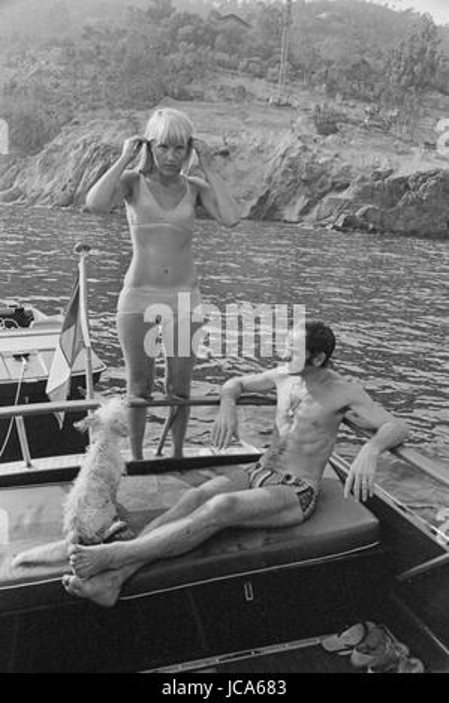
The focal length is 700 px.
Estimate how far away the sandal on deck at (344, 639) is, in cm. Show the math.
Edges: (324, 650), (373, 627)
True size ≈ 36.6 cm
Size in pixels = √((373 - 324)² + (650 - 627)²) = 54 px
Depth = focal length × true size / size in pixels = 700 × 36.6 / 54 = 474.4 cm
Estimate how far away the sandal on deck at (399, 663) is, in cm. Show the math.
Edges: (366, 667), (424, 667)
True size ≈ 36.8 cm
Size in pixels = 424 - 366 = 58 px
Depth = focal length × true size / size in pixels = 700 × 36.8 / 58 = 444.1 cm
